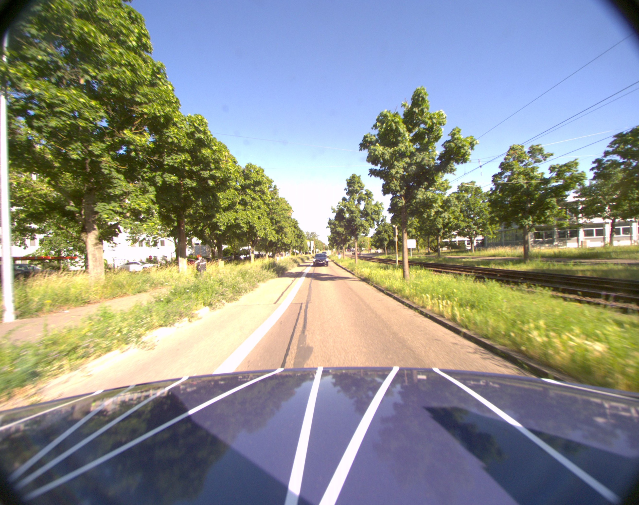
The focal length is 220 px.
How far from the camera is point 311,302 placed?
25.4 feet

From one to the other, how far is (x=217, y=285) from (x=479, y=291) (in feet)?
27.8

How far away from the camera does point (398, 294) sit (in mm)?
7751

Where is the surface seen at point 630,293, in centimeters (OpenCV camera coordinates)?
(1134, 140, 822)

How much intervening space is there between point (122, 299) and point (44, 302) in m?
2.32

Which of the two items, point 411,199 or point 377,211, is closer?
point 411,199

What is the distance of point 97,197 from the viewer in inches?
321

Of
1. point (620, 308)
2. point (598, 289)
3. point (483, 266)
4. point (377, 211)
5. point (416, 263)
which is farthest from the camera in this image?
point (416, 263)

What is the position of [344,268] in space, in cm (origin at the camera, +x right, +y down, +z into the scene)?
(219, 121, 2087)

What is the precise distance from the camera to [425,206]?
28.6ft

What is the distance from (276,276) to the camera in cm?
1455

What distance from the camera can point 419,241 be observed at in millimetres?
69220

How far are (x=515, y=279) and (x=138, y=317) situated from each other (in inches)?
636

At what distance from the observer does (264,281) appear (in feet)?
41.1

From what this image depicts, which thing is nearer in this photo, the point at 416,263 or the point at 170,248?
the point at 416,263

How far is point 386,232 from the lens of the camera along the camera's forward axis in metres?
51.5

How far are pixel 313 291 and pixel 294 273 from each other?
9271 millimetres

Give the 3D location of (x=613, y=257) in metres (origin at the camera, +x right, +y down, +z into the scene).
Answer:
(26.68, 0.21, 20.45)

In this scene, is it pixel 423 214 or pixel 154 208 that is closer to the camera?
pixel 423 214

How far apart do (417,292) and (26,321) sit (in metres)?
11.0

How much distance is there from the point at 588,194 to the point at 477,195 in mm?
14598

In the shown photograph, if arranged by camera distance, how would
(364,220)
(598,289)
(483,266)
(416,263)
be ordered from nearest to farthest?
(598,289)
(483,266)
(364,220)
(416,263)

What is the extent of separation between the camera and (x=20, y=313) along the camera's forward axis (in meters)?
5.81
